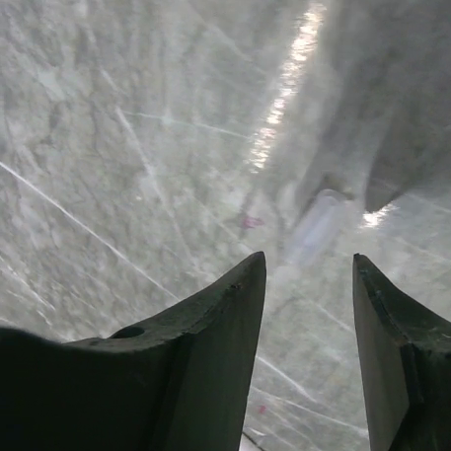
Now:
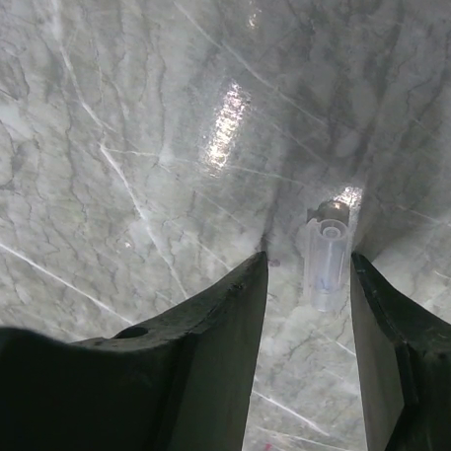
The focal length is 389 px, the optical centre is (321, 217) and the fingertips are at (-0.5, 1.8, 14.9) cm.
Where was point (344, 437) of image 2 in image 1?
[331, 405]
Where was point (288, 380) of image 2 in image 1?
[276, 340]
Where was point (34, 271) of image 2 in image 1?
[65, 219]
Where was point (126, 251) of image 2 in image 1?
[138, 203]
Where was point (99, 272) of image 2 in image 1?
[116, 223]
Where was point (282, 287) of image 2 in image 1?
[265, 245]
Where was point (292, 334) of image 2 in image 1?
[277, 292]
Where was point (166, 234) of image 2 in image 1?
[169, 189]
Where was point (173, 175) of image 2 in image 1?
[173, 135]
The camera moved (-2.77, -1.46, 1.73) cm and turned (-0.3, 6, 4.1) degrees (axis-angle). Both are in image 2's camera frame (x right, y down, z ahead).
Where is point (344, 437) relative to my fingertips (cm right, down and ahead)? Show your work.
Same point in image 1: (331, 405)
Lens distortion: small
Corrected for the turn = (331, 405) rotated by (0.3, -6, -4.1) degrees = (304, 403)
Parallax in x = 304 − 344 = -40 px
Pixels from centre = 304 − 321 = -17 px
Depth = (focal length × move right − pixels from centre × move ahead) / parallax = (389 × (-2.77) − (-17) × 1.73) / (-40) = (-1077.53 − (-29.41)) / (-40) = -1048.12 / (-40) = 26.2 cm
Right of the camera ≈ 1.6 cm
Down from the camera ≈ 15.0 cm
From the fingertips = (right, down, depth) − fingertips = (1.6, 15.0, 26.2) − (-0.5, 1.8, 14.9) = (2.1, 13.2, 11.3) cm
Between the fingers? no
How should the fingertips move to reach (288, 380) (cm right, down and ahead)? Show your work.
Same point in image 1: (276, 340)
Lens distortion: small
Corrected for the turn = (276, 340) rotated by (0.3, -6, -4.1) degrees = (243, 344)
Parallax in x = 243 − 288 = -45 px
Pixels from centre = 243 − 321 = -78 px
Depth = (focal length × move right − pixels from centre × move ahead) / parallax = (389 × (-2.77) − (-78) × 1.73) / (-45) = (-1077.53 − (-134.94)) / (-45) = -942.59 / (-45) = 20.9 cm
Right of the camera = (x − centre x) × depth / focal length = (288 − 321) × 20.9 / 389 = -1.8 cm
Down from the camera = (y − centre y) × depth / focal length = (380 − 217) × 20.9 / 389 = 8.8 cm
From the fingertips = (right, down, depth) − fingertips = (-1.8, 8.8, 20.9) − (-0.5, 1.8, 14.9) = (-1.3, 7.0, 6.0) cm
Between the fingers? no
